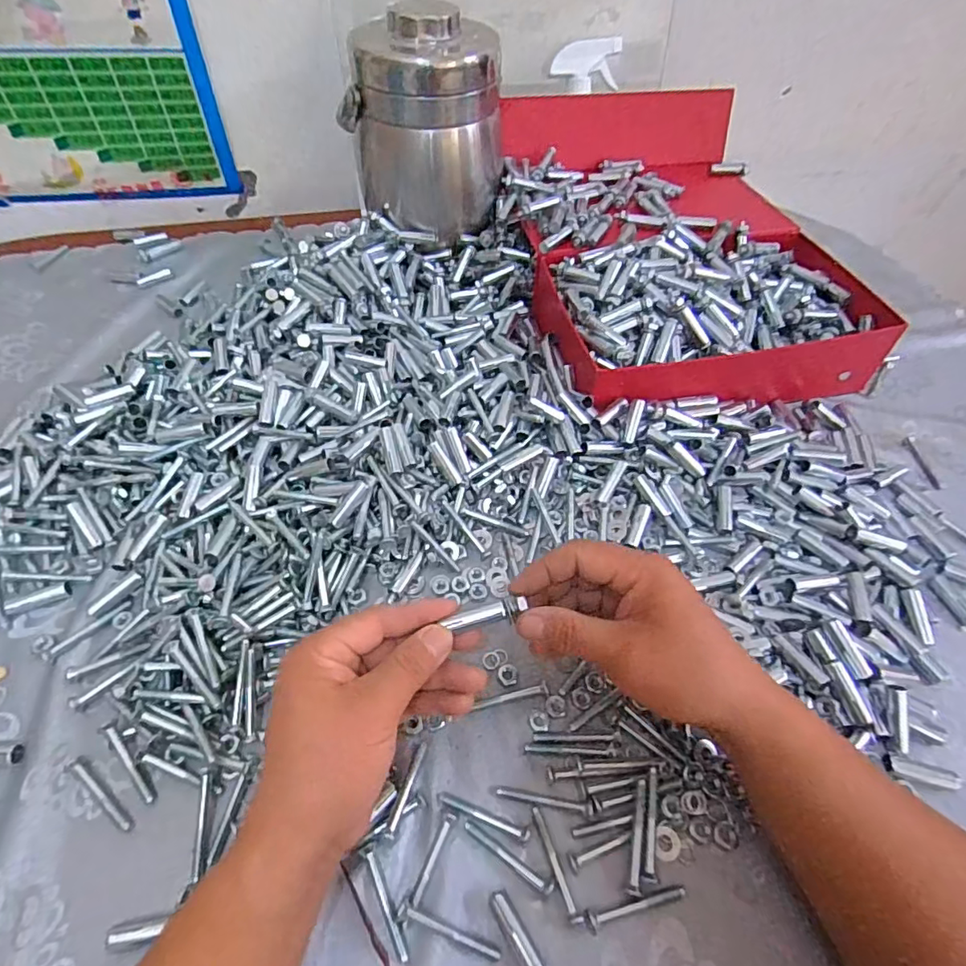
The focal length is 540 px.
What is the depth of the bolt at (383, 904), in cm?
28.4
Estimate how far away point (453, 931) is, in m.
0.272
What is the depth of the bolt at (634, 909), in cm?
28.6
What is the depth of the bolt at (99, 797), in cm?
31.3
